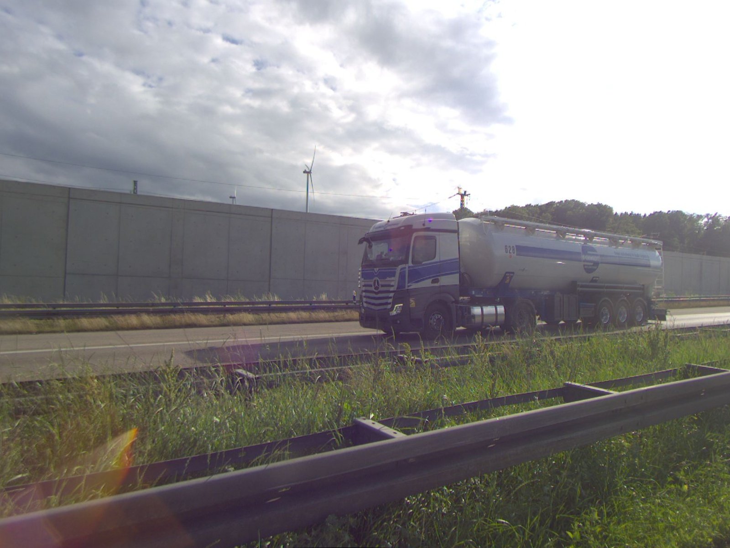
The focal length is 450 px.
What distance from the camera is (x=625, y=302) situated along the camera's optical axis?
19564 millimetres

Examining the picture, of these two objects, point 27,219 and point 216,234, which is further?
point 216,234

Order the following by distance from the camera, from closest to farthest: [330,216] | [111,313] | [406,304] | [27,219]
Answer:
[406,304]
[111,313]
[27,219]
[330,216]

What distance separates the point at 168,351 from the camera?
9574mm

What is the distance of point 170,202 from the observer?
74.5 feet

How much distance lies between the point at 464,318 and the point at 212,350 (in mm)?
7777

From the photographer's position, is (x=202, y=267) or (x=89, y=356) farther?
(x=202, y=267)

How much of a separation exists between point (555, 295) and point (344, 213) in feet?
48.1

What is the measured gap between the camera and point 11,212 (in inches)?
750

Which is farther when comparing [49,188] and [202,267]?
[202,267]

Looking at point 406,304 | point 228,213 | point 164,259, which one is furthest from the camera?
point 228,213

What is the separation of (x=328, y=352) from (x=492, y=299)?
26.8 feet

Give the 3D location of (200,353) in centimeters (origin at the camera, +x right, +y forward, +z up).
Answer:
(-346, 933, -161)

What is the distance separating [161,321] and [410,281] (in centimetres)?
940

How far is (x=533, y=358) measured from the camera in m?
5.96

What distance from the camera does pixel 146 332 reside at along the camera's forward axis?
13.3 meters

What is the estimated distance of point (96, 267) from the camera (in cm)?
2089

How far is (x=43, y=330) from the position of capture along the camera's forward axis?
536 inches

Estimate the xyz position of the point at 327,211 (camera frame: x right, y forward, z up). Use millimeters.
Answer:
(-2343, 27885, 3756)

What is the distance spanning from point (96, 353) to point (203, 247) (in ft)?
49.5

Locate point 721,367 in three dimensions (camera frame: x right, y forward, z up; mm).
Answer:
(3203, 4179, -814)

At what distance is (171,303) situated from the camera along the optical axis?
18.4m

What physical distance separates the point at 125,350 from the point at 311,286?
17749 mm
